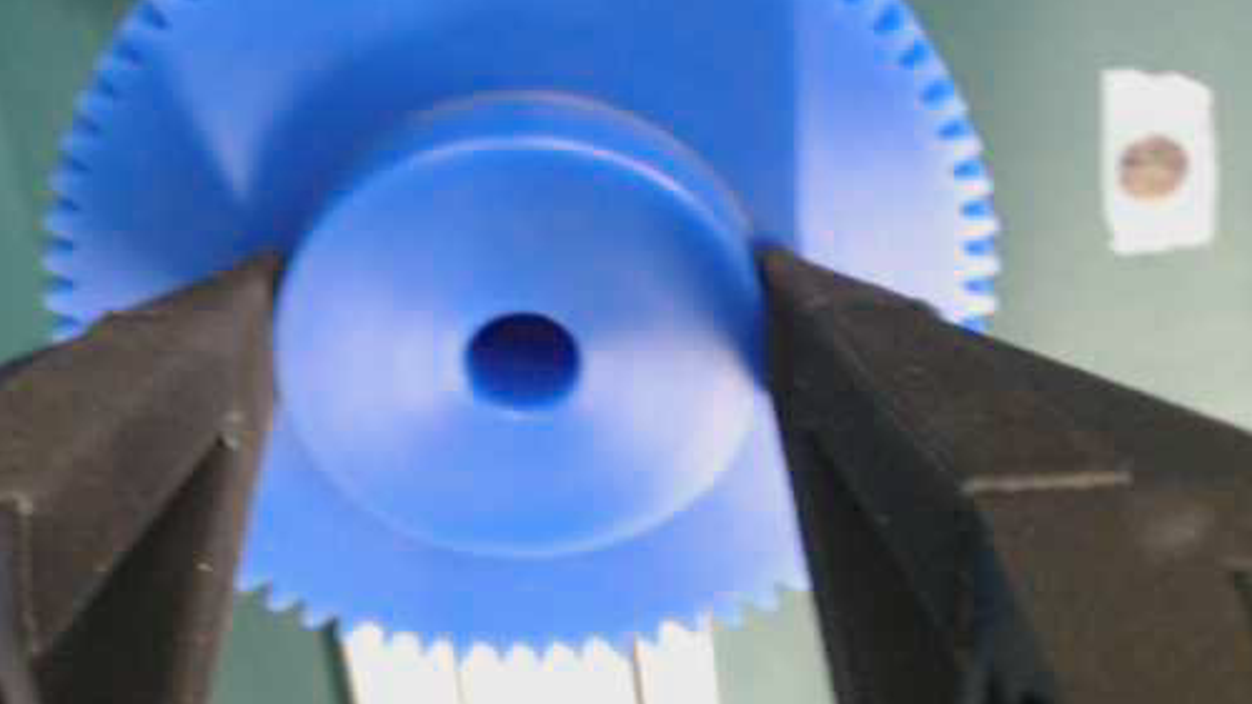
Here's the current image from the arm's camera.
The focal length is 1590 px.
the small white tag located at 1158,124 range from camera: 26 cm
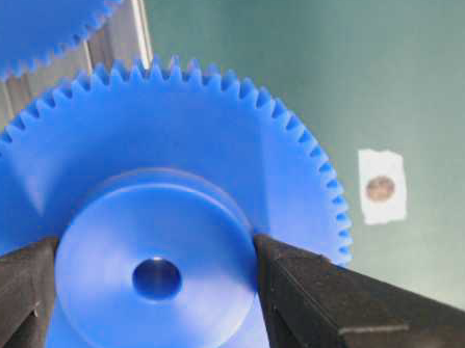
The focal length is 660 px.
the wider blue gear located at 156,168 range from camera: 16 cm
